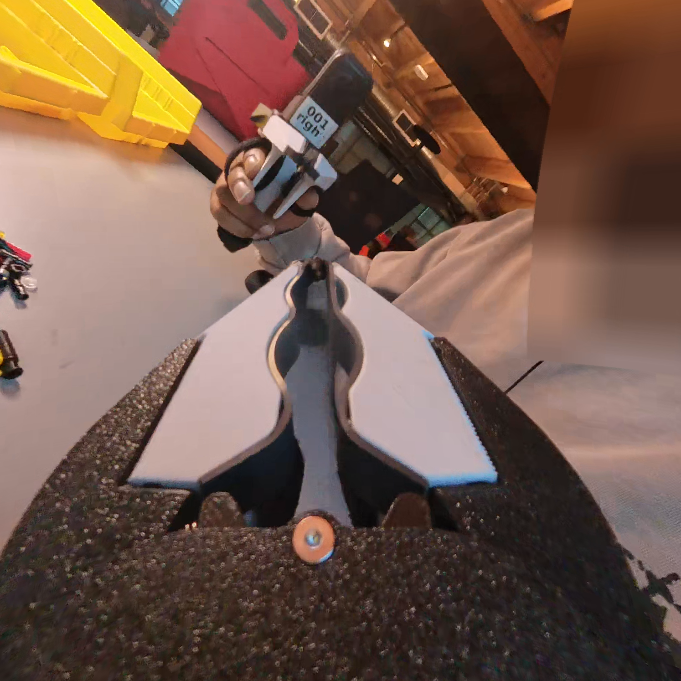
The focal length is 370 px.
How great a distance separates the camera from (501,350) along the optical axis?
0.304 metres

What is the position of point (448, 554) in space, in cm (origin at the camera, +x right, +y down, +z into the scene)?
(1.5, 2.9, 5.5)

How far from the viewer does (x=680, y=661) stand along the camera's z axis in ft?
0.581

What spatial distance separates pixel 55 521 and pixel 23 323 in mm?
181

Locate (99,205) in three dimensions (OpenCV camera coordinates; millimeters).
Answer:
(-227, -129, 323)

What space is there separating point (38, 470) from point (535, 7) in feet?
15.781

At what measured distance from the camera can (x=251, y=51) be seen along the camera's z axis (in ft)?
2.898

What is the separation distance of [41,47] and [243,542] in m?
0.577

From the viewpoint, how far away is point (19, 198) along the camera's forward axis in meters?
0.248

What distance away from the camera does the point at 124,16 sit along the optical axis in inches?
107.58

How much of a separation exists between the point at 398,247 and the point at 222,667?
3965 mm

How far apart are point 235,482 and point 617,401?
25.4cm

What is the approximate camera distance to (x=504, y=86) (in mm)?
3608

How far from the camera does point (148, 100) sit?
566 mm

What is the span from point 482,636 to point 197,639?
0.110ft

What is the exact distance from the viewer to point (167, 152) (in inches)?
23.86

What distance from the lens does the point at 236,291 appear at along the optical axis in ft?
1.362

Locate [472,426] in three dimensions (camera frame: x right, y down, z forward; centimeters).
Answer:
(2.6, 1.6, 7.7)
